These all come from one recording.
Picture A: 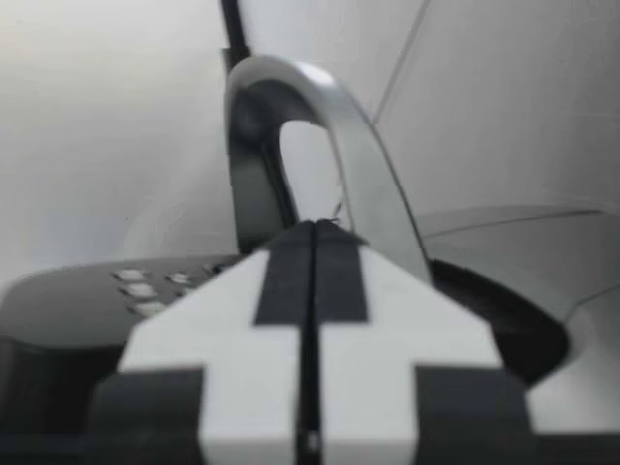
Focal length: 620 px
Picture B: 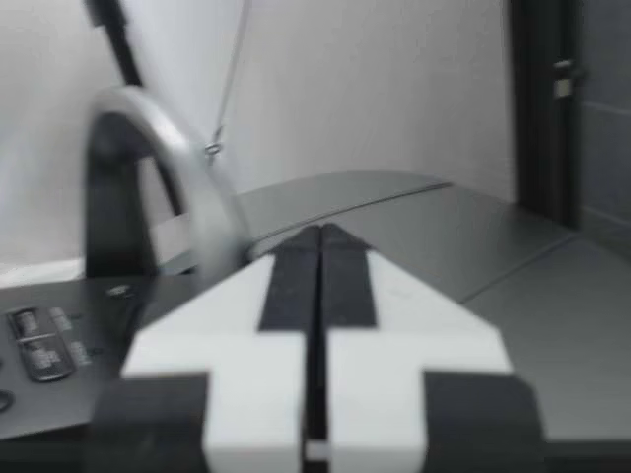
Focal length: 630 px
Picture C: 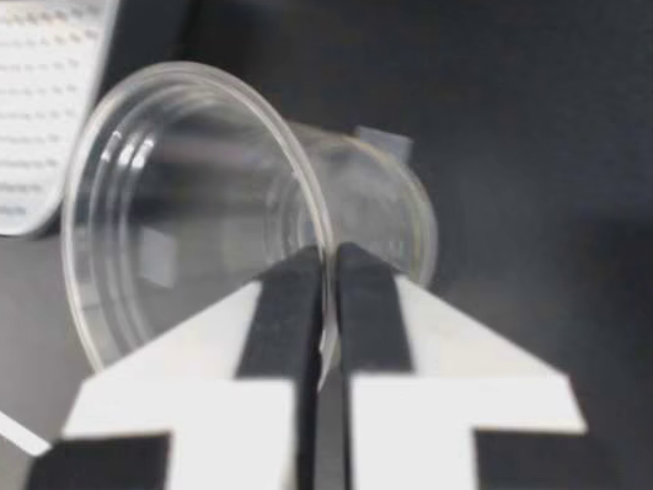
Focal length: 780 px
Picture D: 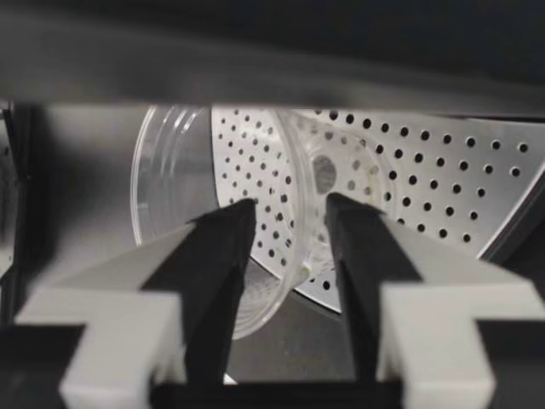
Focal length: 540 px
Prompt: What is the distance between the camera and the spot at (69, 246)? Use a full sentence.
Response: The depth of the spot at (69, 246) is 499 millimeters.

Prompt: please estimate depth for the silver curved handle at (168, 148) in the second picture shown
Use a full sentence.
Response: In camera coordinates, the silver curved handle at (168, 148) in the second picture shown has a depth of 147 millimeters.

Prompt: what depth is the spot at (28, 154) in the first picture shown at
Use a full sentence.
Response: The depth of the spot at (28, 154) in the first picture shown is 826 millimeters.

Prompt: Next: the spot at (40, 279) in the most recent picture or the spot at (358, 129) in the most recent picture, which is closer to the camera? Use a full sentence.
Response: Comparing how far the spot at (40, 279) in the most recent picture and the spot at (358, 129) in the most recent picture are from the camera, the nearer is the spot at (358, 129) in the most recent picture.

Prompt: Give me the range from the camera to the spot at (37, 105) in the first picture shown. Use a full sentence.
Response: From where the picture was taken, the spot at (37, 105) in the first picture shown is about 810 millimeters away.

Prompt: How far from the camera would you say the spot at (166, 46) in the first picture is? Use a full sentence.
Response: The distance between the lens and the spot at (166, 46) in the first picture is 797 millimeters.

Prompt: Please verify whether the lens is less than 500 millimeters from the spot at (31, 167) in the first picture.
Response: no

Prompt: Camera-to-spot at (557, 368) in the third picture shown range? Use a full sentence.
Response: The depth of the spot at (557, 368) in the third picture shown is 204 millimeters.

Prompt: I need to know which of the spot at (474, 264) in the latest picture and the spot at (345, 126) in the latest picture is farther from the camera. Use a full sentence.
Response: For the spot at (474, 264) in the latest picture versus the spot at (345, 126) in the latest picture, the deeper object is the spot at (345, 126) in the latest picture.

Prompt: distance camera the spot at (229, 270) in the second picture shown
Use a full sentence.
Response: As far as I can tell, the spot at (229, 270) in the second picture shown is 143 millimeters from the camera.

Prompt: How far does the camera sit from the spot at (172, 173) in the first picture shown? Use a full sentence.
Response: The z-distance from the camera to the spot at (172, 173) in the first picture shown is 839 millimeters.

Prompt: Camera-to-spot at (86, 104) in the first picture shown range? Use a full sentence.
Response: The distance between the lens and the spot at (86, 104) in the first picture shown is 811 millimeters.

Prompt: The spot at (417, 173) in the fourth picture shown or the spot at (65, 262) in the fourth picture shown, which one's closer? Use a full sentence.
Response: Checking the spot at (65, 262) in the fourth picture shown against the spot at (417, 173) in the fourth picture shown, the one with less depth is the spot at (417, 173) in the fourth picture shown.

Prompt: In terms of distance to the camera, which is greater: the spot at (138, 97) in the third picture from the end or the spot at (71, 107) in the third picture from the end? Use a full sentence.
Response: Between the spot at (138, 97) in the third picture from the end and the spot at (71, 107) in the third picture from the end, the more distant from the lens is the spot at (71, 107) in the third picture from the end.

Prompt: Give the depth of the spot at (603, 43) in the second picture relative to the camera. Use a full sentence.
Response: In camera coordinates, the spot at (603, 43) in the second picture has a depth of 232 millimeters.

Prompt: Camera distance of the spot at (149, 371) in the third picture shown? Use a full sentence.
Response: Along the camera's viewing axis, the spot at (149, 371) in the third picture shown is 74 millimeters out.

